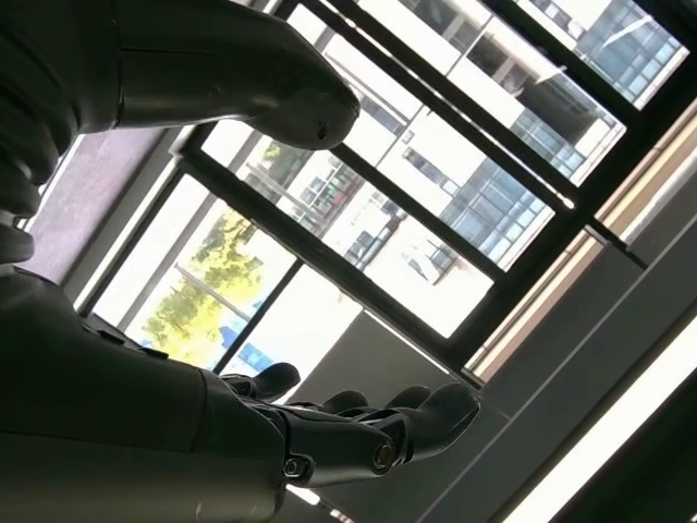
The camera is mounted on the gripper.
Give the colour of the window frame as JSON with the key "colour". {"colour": "black"}
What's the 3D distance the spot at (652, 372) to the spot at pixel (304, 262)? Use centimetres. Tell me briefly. It comes to 172 cm.
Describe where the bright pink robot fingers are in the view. The fingers are black, not pink; they're at the bottom and upper left.
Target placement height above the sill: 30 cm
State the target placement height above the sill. The target placement height above the sill is 30 cm.
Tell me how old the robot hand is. Can't tell from the photo.
